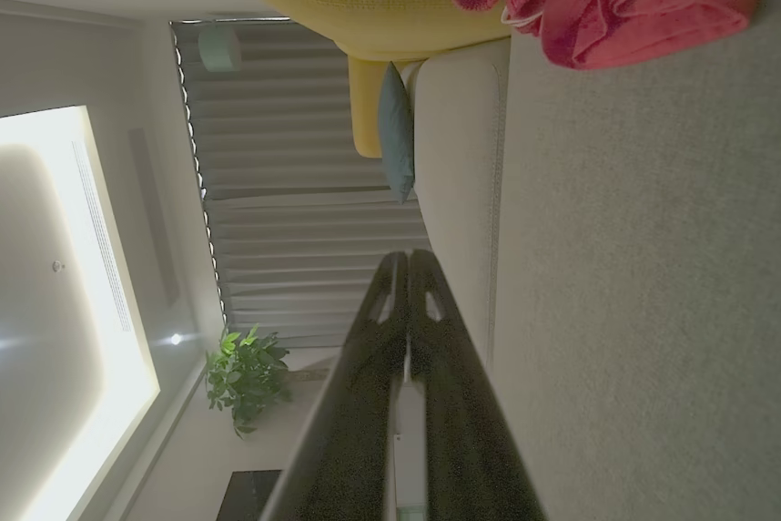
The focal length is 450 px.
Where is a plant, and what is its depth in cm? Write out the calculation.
Location: (244, 367)
Endpoints: (205, 384), (284, 378)
Apparent size = √((284 - 205)² + (384 - 378)²) = 79 px
Actual size ≈ 61.1 cm
Distance = focal length × actual size / apparent size = 450 × 61.1 / 79 = 348.0 cm
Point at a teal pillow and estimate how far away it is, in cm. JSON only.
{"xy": [393, 118], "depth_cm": 178.6}
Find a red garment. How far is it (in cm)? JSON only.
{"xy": [620, 14], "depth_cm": 18.6}
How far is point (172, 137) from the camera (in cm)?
378.8
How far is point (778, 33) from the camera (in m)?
0.126
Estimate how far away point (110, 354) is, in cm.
303.0
